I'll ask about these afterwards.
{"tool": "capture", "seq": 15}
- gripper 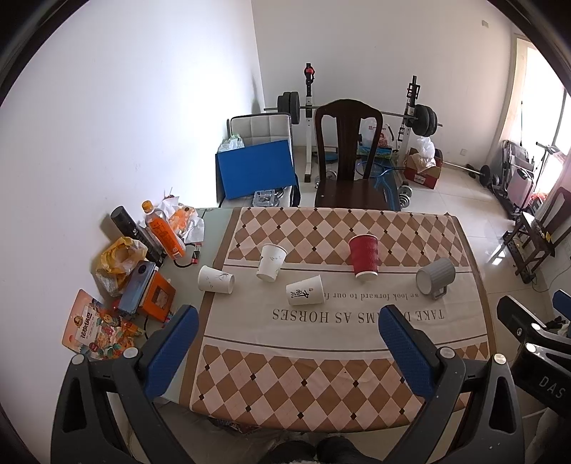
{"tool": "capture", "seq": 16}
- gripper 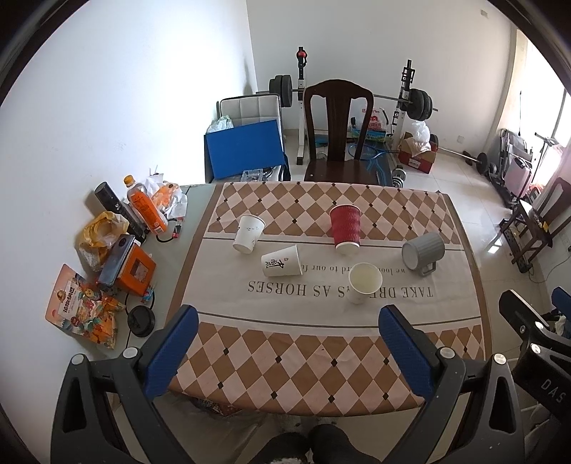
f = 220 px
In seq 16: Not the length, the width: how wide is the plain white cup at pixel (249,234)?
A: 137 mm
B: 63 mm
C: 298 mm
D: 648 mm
B
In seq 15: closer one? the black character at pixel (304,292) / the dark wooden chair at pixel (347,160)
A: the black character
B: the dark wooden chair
A
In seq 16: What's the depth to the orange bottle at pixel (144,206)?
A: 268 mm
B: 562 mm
B
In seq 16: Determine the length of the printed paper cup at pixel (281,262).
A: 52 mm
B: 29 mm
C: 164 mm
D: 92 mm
D
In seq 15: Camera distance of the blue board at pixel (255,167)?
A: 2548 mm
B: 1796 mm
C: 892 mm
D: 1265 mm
D
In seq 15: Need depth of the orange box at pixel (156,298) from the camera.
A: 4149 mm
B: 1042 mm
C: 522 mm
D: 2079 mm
C
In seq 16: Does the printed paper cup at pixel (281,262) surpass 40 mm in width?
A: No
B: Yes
B
